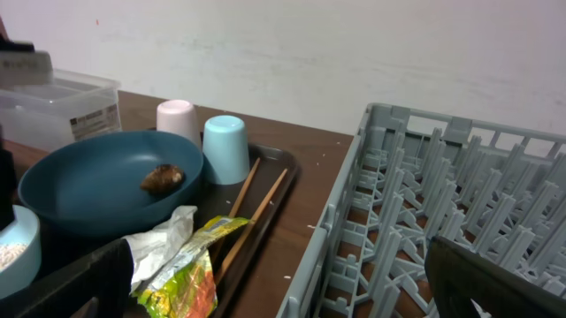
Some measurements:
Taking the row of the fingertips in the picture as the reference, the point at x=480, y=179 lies above it.
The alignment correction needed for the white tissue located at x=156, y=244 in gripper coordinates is 12 cm left and 11 cm down.
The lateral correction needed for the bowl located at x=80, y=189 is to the left.
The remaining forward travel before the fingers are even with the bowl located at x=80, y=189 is 25 cm.
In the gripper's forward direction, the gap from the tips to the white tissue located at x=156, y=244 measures 14 cm.
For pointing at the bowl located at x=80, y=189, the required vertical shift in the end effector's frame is down.
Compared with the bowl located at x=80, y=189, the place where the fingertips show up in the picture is lower.
